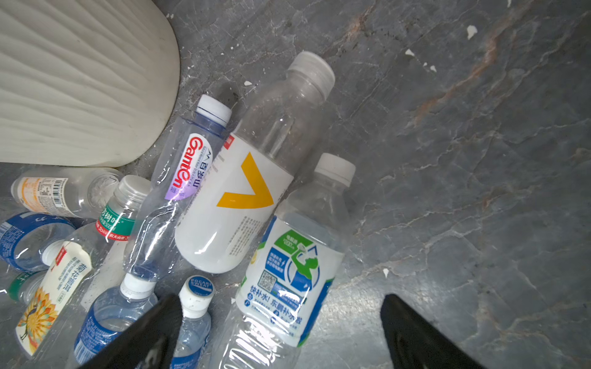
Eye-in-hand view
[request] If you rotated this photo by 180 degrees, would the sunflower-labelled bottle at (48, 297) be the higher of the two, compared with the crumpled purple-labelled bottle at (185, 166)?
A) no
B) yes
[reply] B)
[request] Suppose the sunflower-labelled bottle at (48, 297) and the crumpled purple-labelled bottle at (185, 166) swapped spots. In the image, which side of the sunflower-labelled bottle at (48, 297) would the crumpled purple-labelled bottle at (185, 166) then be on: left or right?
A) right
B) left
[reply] B)
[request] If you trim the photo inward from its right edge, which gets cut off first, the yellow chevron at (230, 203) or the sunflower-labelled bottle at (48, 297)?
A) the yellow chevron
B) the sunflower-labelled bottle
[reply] A)
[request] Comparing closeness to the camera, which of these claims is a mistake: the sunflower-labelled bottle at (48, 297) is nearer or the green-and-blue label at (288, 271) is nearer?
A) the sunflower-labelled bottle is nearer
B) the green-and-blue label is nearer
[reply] A)
